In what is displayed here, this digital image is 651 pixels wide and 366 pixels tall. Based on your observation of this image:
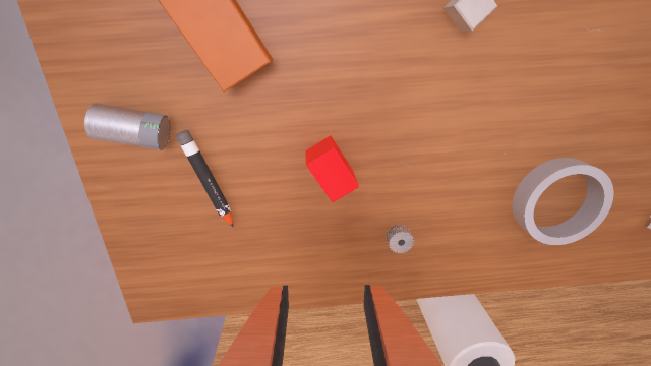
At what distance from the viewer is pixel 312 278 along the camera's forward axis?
0.418 metres

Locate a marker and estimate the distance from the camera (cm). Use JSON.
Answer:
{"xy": [204, 175], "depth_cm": 34.6}

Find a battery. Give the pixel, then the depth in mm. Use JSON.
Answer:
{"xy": [127, 126], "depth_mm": 305}

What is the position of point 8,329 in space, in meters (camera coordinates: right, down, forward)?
(-1.315, 0.610, 1.444)

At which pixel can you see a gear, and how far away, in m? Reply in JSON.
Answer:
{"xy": [400, 239], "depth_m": 0.385}

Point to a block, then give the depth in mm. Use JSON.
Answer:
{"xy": [331, 169], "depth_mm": 316}

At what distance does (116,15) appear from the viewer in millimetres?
300

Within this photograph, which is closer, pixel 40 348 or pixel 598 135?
pixel 598 135

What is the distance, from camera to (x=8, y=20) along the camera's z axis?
1.016 meters

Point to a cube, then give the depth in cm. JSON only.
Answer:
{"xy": [469, 12], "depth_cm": 29.0}

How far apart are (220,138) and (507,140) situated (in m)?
0.295

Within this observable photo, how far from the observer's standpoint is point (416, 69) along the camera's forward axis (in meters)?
0.331

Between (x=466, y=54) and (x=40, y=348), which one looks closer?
(x=466, y=54)

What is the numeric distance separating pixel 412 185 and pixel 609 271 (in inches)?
11.54

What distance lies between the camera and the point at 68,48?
0.308 meters

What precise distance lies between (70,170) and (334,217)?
1205 millimetres

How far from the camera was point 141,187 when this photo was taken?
1.185ft

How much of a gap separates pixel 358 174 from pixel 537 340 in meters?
0.665

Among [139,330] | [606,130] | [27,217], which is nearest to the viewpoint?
[606,130]

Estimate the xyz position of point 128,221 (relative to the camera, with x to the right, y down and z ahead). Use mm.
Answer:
(-212, 41, 375)

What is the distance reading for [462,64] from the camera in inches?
13.06

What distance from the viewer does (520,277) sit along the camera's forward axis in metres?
0.435
